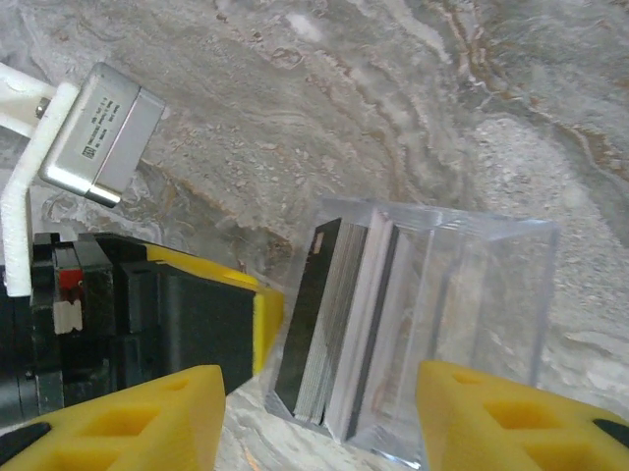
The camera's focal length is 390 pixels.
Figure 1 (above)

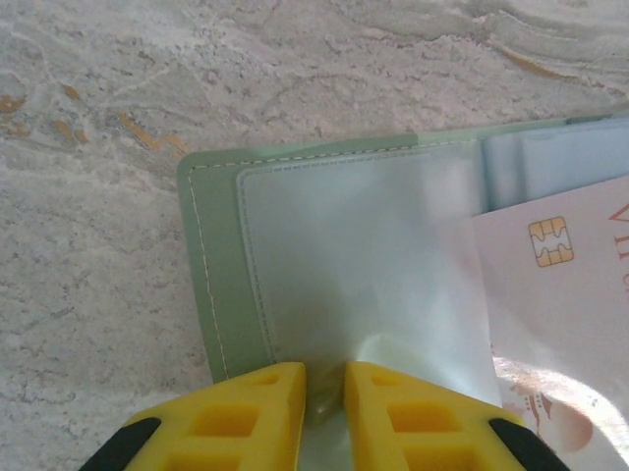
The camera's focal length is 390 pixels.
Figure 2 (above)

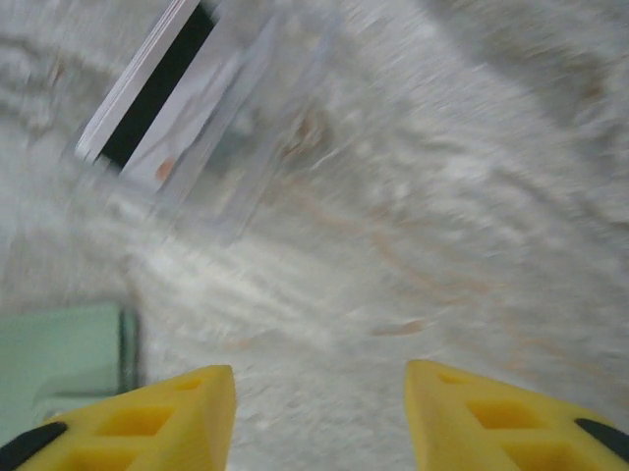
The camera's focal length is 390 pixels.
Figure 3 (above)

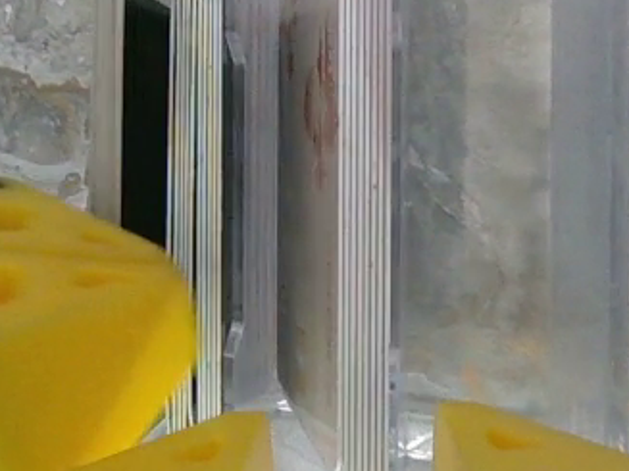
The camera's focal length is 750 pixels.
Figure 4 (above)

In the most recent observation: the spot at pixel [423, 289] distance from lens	170 mm
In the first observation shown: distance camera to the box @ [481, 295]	205 mm
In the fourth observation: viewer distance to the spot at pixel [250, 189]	131 mm
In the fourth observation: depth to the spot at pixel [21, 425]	89 mm
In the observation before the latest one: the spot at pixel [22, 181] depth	234 mm
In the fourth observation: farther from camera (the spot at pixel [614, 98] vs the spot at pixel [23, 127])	The spot at pixel [23, 127]
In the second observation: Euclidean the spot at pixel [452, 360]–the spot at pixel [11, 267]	107 mm
